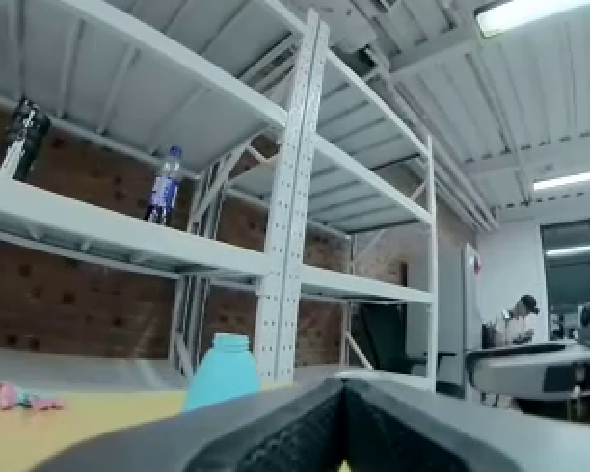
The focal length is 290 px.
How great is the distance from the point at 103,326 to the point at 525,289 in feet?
17.47

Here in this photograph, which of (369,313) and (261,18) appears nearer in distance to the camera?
(261,18)

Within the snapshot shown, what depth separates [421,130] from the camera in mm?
2253

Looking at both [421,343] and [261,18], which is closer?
[261,18]

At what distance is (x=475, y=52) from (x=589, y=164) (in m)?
2.62

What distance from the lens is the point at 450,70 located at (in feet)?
6.65

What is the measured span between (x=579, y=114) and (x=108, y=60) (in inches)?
143.91

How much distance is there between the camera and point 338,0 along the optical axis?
4.534ft

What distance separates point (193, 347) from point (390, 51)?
93.89 inches

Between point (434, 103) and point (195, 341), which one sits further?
point (434, 103)

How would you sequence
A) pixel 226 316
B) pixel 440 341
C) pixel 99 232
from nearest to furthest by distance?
pixel 99 232, pixel 226 316, pixel 440 341

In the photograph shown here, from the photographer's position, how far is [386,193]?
1.16 meters

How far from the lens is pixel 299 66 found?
88.3 centimetres

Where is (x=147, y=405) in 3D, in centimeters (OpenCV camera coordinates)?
(-22.9, 25.1, 39.1)

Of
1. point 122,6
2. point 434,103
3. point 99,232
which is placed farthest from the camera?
point 434,103

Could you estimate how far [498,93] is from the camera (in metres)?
2.08

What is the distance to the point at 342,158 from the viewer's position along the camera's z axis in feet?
3.22

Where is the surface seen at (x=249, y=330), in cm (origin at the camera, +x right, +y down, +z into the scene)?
(-22.7, 45.9, 139.5)

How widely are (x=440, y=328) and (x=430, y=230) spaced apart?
1057 mm

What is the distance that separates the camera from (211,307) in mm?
1287

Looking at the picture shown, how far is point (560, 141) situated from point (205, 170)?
3657mm

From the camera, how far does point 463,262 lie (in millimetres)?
2042

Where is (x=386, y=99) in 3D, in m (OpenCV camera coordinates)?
(0.695, -1.091, 2.086)
